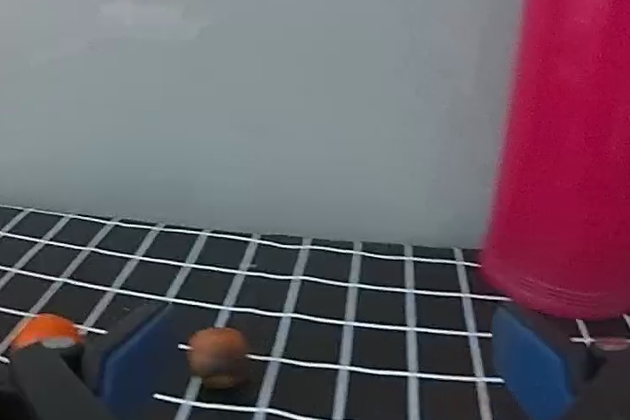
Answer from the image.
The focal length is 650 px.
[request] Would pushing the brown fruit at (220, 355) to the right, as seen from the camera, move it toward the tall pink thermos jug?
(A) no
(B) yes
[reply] B
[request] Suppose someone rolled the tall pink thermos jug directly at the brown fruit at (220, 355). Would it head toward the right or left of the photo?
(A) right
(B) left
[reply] B
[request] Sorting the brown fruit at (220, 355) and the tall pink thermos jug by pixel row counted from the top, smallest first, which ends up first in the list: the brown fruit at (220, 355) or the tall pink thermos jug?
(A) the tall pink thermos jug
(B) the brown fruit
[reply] A
